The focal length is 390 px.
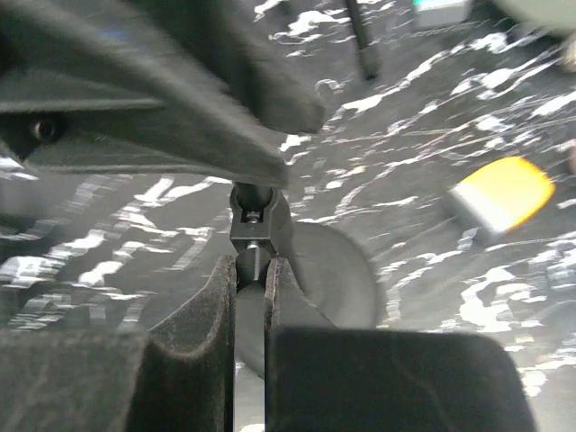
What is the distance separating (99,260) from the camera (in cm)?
31.9

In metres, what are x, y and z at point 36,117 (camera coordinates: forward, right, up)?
(0.108, -0.071, 0.028)

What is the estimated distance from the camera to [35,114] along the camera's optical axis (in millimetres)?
107

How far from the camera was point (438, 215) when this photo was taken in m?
0.283

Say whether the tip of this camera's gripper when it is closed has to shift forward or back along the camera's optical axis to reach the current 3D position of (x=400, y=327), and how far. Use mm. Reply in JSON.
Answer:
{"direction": "forward", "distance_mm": 105}

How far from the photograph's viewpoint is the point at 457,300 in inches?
10.03

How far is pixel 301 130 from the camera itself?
10.7cm

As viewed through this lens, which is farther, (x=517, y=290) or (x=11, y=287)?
(x=11, y=287)

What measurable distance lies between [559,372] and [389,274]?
0.360 ft

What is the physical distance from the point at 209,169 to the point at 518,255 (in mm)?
237

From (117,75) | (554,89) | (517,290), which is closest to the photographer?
(117,75)

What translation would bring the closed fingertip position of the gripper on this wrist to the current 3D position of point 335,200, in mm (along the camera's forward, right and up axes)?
(155, 49, 31)

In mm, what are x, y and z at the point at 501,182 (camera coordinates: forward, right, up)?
(262, 142, 22)

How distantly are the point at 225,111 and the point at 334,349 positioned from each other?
69mm

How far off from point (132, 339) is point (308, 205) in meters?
0.274

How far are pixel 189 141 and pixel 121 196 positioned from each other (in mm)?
277

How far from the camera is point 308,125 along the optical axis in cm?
10.5

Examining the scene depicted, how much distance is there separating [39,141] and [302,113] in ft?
0.257

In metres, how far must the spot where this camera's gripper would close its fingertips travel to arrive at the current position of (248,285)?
0.023

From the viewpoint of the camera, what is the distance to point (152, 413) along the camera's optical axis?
0.128 ft

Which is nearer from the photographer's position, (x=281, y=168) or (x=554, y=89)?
(x=281, y=168)

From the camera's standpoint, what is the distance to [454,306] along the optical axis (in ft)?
0.831

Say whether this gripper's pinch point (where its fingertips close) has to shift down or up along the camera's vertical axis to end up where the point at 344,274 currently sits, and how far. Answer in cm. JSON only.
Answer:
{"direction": "down", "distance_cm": 2.2}

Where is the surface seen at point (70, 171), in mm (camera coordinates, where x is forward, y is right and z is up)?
(113, -64, 13)

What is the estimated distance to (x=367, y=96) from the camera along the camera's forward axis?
343 millimetres

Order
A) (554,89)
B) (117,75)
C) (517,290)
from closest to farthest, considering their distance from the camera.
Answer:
1. (117,75)
2. (517,290)
3. (554,89)

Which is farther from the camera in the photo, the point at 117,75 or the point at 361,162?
the point at 361,162
